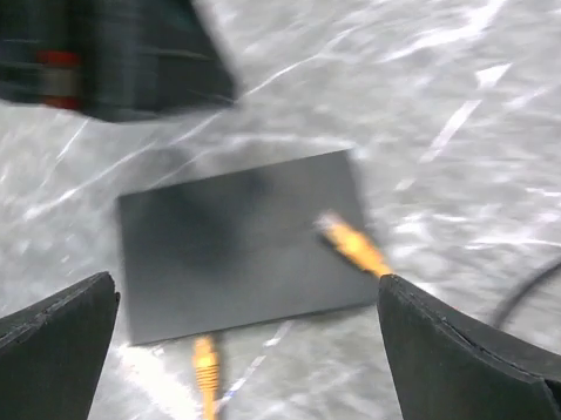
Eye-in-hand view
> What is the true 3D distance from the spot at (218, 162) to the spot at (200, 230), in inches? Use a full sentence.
The direct distance between the spot at (218, 162) and the spot at (200, 230) works out to 2.5 inches.
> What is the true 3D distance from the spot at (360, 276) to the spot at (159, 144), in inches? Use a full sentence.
The direct distance between the spot at (360, 276) and the spot at (159, 144) works out to 6.9 inches.
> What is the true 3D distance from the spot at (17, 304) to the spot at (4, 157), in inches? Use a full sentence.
The direct distance between the spot at (17, 304) and the spot at (4, 157) works out to 4.6 inches.
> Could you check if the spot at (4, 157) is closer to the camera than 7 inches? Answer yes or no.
No
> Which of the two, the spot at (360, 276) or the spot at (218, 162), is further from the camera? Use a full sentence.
Checking the spot at (360, 276) against the spot at (218, 162), the farther from the camera turns out to be the spot at (218, 162).
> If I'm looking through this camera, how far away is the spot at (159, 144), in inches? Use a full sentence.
Relative to the camera, the spot at (159, 144) sits at a depth of 13.5 inches.
